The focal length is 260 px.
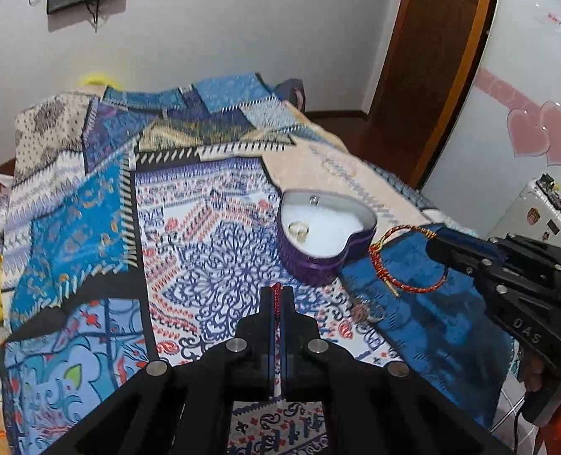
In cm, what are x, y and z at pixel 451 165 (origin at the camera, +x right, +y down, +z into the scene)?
(82.9, -30.3, 102.4)

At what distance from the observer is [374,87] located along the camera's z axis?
1.879 meters

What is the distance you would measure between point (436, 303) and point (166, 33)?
148.3 centimetres

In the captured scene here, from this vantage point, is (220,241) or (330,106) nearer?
(220,241)

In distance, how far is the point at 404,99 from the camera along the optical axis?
1.672 meters

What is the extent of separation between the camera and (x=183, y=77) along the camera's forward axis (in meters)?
1.179

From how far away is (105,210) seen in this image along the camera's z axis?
0.229 metres

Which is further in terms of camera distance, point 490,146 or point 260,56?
point 260,56

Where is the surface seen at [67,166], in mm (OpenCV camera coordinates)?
(-381, -111, 334)

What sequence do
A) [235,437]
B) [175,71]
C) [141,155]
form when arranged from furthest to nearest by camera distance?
[175,71], [141,155], [235,437]

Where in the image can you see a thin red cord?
(276, 308)

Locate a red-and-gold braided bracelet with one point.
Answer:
[405, 260]

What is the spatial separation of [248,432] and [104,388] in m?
0.090

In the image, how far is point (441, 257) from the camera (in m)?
0.152

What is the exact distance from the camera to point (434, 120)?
1.498 metres

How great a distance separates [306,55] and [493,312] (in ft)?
5.947

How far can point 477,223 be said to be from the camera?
967mm

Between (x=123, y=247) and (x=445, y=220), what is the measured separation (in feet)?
1.343

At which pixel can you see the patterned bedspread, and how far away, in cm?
[81,220], 20.9 cm

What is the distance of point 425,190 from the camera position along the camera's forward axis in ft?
3.978
